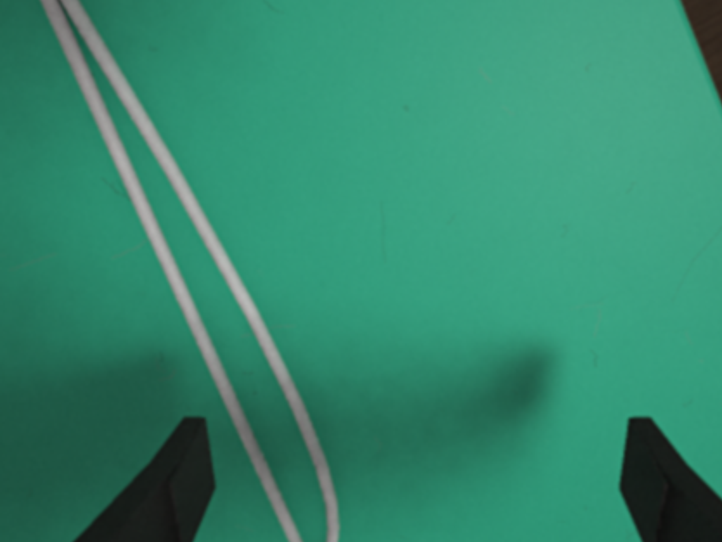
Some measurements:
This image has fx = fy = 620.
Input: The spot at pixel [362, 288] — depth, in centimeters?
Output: 19.2 cm
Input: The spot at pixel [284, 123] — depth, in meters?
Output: 0.175 m
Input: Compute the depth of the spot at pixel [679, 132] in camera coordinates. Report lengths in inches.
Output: 6.5 in
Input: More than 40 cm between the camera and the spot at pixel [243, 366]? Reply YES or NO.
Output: NO
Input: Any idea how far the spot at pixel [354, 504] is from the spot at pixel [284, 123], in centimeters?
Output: 13.5 cm
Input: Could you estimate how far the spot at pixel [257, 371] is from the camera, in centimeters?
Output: 20.7 cm
